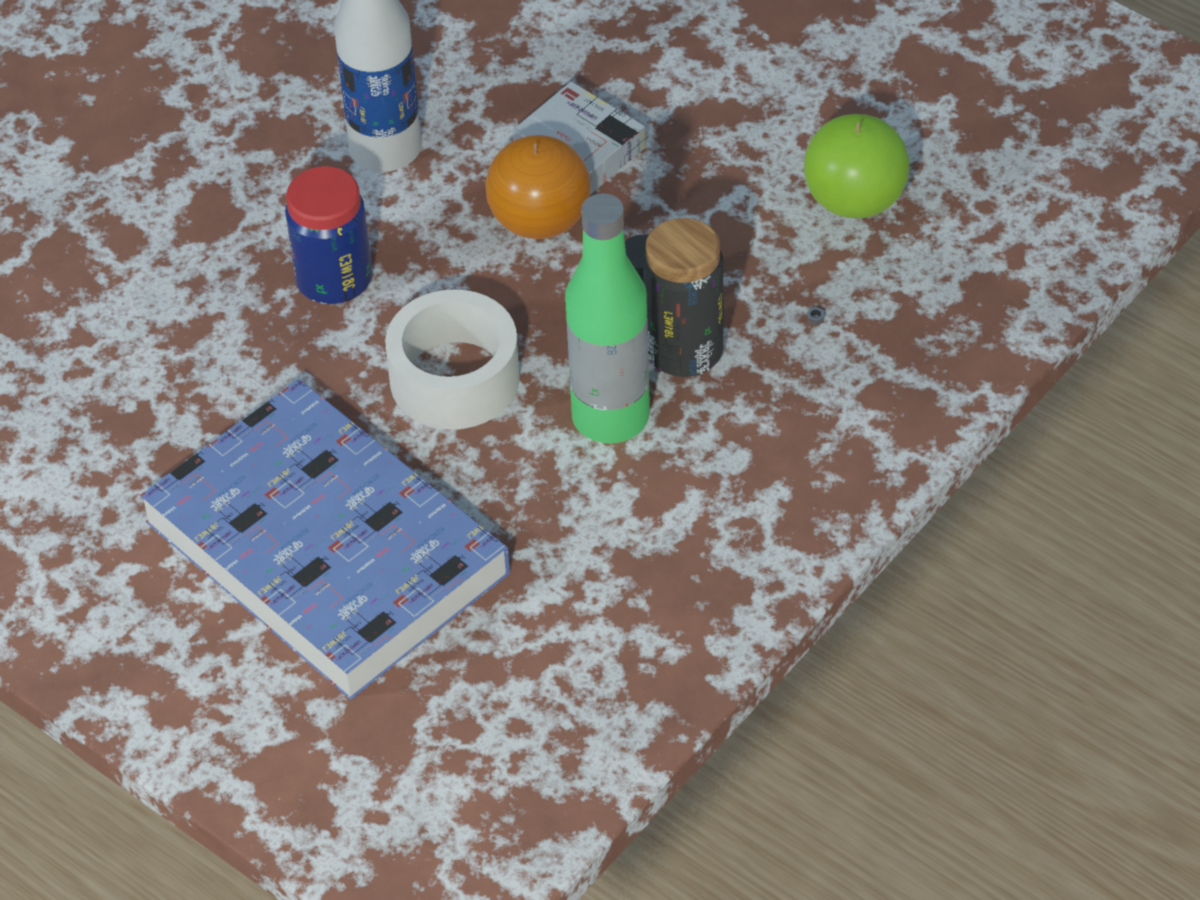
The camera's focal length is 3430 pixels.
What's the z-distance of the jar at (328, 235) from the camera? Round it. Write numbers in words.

nine feet

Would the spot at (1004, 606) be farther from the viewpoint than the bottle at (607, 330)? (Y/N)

Y

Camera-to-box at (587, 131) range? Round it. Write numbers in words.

nine feet

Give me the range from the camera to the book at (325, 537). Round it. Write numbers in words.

eight feet

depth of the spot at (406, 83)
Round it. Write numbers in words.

nine feet

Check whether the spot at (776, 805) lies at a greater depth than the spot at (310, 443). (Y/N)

Y

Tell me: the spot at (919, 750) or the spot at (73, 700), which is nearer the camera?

the spot at (73, 700)

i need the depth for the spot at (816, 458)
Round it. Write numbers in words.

nine feet

